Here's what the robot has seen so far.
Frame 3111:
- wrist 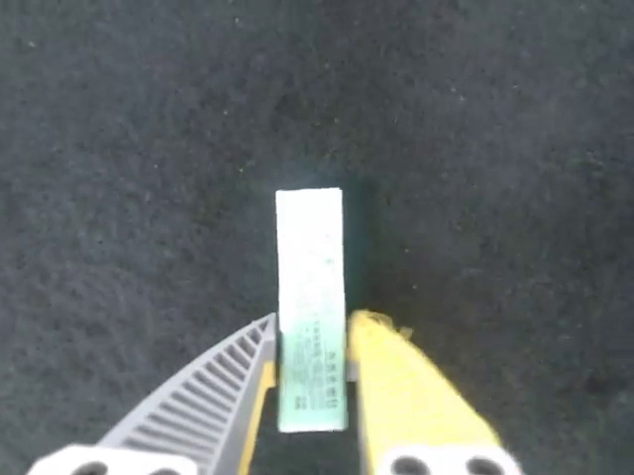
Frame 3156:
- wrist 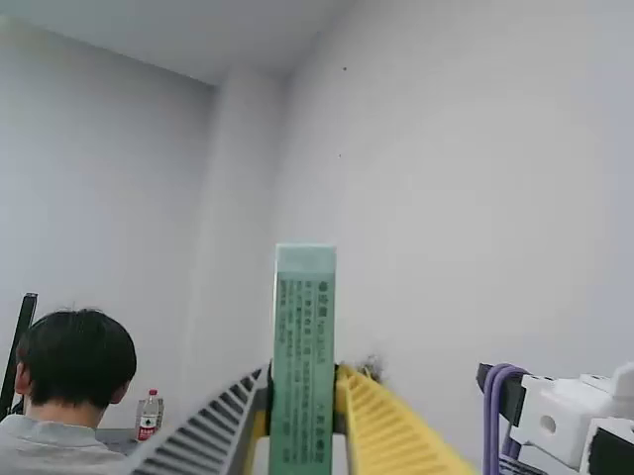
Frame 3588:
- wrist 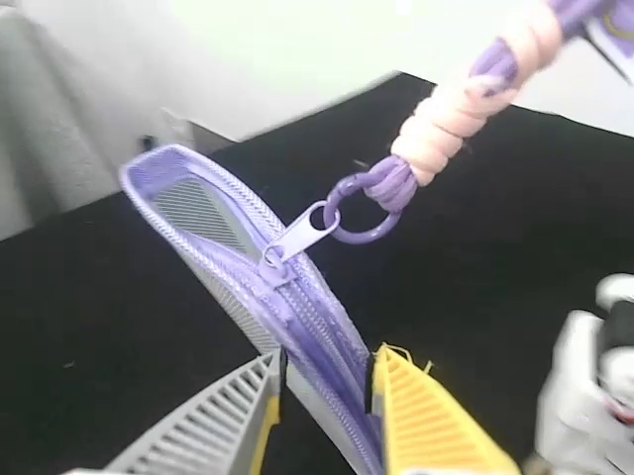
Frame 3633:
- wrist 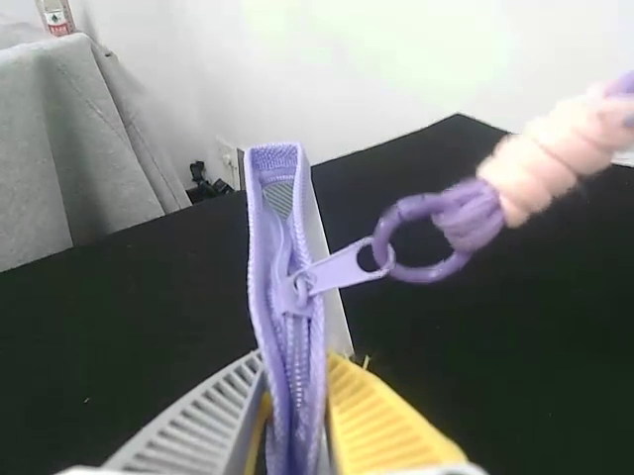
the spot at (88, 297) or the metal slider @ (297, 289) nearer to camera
The metal slider @ (297, 289)
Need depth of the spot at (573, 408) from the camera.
About 12.3in
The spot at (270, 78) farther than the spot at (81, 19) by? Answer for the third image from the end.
About 14.3in
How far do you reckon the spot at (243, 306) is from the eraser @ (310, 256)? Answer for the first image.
About 1.2in
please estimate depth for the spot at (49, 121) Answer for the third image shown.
About 26.8in
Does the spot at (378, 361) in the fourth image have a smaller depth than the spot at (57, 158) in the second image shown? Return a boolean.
True
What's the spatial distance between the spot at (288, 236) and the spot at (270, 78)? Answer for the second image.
About 36.4in
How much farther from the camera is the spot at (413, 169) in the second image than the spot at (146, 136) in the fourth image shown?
22.7in
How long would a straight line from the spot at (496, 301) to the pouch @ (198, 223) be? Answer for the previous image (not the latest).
About 11.9in
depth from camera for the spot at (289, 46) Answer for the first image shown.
About 5.0in
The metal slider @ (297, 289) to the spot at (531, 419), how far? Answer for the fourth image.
About 9.7in
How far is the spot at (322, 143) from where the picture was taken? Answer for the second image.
About 73.9in
